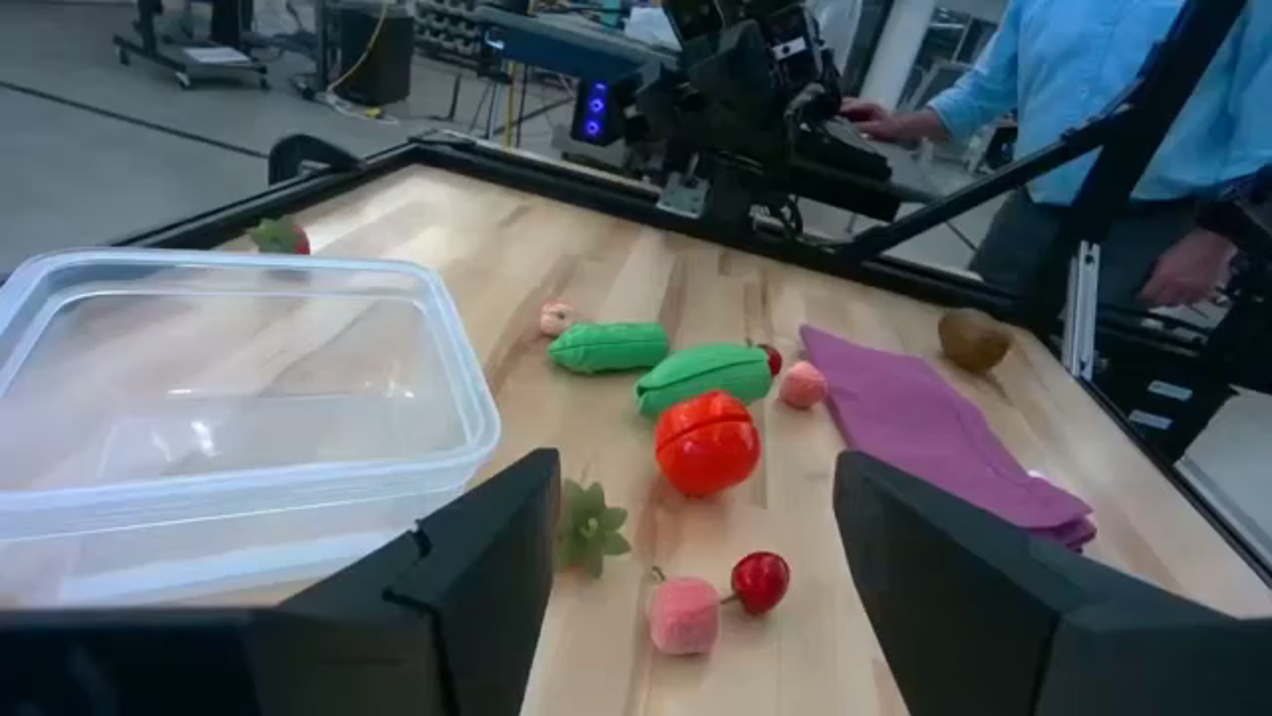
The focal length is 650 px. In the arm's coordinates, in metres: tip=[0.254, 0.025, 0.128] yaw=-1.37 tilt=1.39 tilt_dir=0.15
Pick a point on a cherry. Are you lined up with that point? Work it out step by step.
Cherry: at (762, 569)
Going straight down, the gripper lands: below the image
Gap right in the image ~ 0.067 m
Gap up in the image ~ 0.098 m
Image right, in the arm's axes = (cos(yaw), sin(yaw)) = (cos(-1.37), sin(-1.37)) = (0.199, -0.980)
Image up, in the arm's axes = (-sin(yaw), cos(yaw)) = (0.980, 0.199)
Move = gap right * image right + gap up * image up = 0.067 * (0.199, -0.980) + 0.098 * (0.980, 0.199) = (0.109, -0.046) m
Goal = tip + move = (0.254, 0.025) + (0.109, -0.046) = (0.363, -0.021) m
Distance to move = sqrt(0.109**2 + (-0.046)**2) = 0.118 m
Lined up (within 0.02 m)? 0.118 >= 0.02, so no
